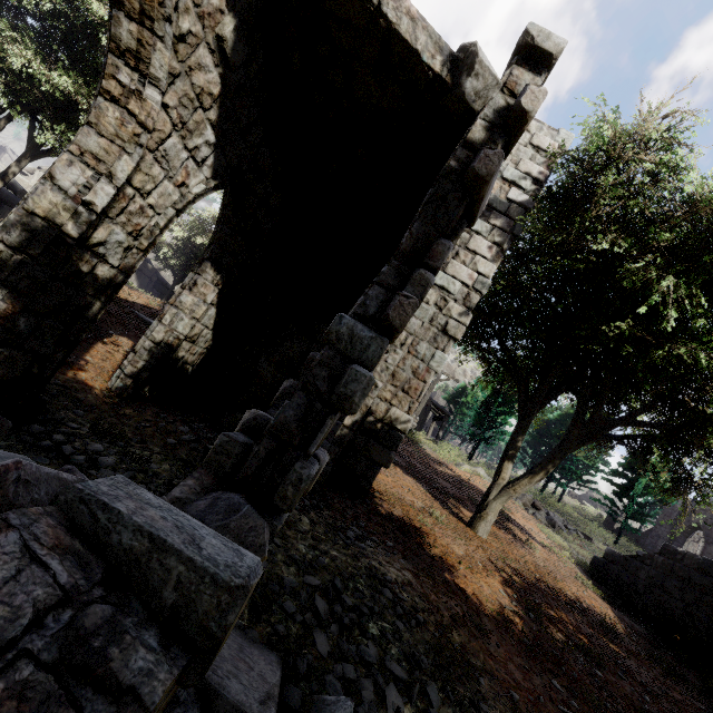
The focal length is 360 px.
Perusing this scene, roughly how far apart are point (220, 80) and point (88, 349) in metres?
5.31

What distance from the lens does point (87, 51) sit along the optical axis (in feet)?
29.1

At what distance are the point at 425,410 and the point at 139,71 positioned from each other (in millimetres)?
33888

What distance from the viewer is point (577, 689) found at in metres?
4.84

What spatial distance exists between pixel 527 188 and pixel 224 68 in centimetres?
759

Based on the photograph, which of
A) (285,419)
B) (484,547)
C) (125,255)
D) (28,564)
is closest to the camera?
(28,564)

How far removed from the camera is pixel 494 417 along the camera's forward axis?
2950 cm

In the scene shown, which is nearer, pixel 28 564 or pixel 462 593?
pixel 28 564

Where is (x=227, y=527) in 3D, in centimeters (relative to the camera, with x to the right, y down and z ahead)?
(-75, 99, 207)

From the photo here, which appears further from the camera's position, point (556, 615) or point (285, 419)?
point (556, 615)

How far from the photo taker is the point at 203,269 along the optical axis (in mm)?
6215

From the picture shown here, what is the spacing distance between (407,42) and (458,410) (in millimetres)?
44751

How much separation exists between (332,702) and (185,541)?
5.46 ft

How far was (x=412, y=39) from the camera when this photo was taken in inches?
142

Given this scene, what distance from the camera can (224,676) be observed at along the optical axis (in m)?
2.05

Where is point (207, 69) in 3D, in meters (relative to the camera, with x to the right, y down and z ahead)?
(-1.63, -3.15, 3.91)

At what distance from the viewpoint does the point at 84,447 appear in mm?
4117

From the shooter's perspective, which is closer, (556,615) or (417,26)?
(417,26)

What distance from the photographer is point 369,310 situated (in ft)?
10.8

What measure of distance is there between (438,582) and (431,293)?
19.0 ft

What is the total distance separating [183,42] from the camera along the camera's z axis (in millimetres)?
3506

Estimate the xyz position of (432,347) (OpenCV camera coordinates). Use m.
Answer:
(1.75, -0.22, 8.20)

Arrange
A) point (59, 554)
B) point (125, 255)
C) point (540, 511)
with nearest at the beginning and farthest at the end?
point (59, 554) < point (125, 255) < point (540, 511)
